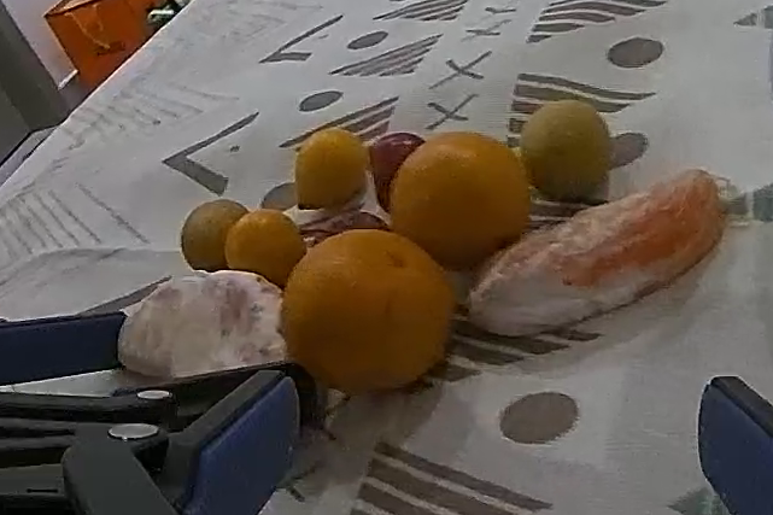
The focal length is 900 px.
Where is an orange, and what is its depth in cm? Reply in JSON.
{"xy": [364, 310], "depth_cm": 20.6}
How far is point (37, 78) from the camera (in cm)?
261.7
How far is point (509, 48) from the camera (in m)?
0.318
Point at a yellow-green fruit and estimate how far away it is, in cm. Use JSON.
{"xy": [204, 233], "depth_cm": 28.2}
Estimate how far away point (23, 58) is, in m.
2.573
